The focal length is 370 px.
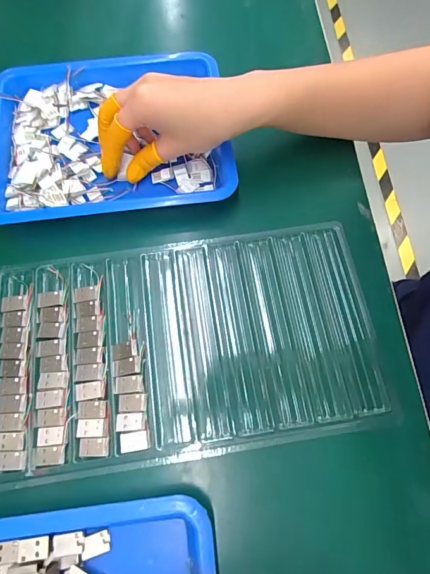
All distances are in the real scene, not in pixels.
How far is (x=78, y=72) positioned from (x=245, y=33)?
0.405 metres

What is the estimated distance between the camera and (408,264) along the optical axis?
1.141 meters

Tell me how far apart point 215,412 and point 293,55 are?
2.249ft

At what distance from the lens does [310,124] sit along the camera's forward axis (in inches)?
12.24

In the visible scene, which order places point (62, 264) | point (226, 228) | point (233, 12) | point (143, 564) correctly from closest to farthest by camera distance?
point (143, 564) → point (62, 264) → point (226, 228) → point (233, 12)

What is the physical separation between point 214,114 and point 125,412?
0.229m

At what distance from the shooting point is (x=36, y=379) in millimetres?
276

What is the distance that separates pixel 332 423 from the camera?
0.271 m

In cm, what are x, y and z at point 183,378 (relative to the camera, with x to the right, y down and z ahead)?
(-2.4, 6.8, 28.6)

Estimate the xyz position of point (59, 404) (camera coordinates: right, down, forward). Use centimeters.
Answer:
(-11.1, 8.3, 27.2)

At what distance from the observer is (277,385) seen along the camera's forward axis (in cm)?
28.6

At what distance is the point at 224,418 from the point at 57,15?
0.572 metres

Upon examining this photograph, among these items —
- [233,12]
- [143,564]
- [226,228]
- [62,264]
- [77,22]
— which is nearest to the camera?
[143,564]

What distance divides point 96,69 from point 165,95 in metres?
0.134

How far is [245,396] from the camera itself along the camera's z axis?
0.282 meters

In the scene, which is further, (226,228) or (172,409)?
(226,228)

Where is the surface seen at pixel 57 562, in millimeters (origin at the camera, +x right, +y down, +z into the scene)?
(-97, 170, 241)

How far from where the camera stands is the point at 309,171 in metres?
0.363

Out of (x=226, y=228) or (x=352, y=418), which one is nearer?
(x=352, y=418)

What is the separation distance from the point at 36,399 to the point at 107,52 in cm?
56.8

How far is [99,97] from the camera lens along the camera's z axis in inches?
14.18

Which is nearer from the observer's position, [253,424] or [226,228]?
[253,424]

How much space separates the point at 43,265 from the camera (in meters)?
0.308
